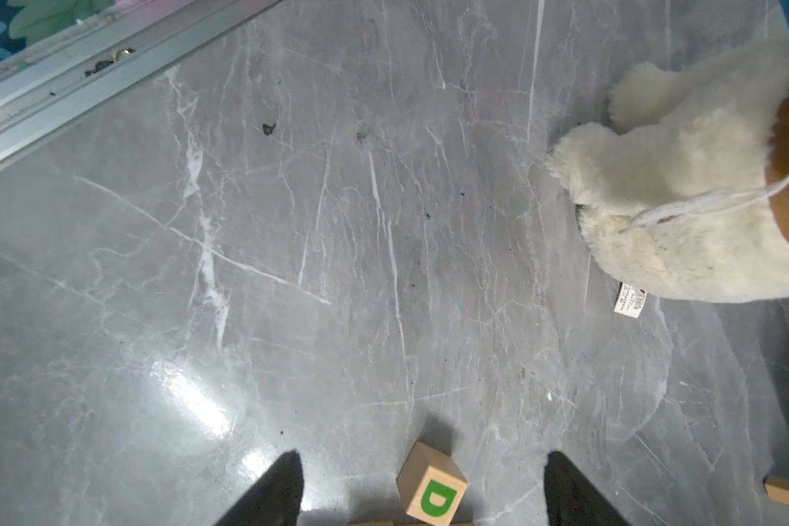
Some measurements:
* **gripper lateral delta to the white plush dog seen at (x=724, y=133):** Right 5.3 inches
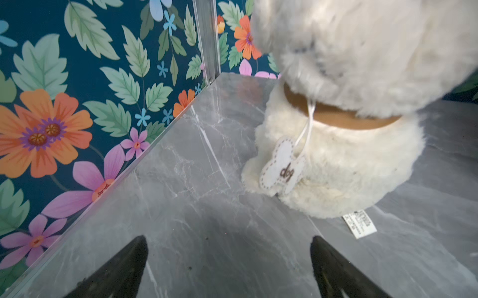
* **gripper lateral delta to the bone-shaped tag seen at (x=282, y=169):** Right 1.3 inches
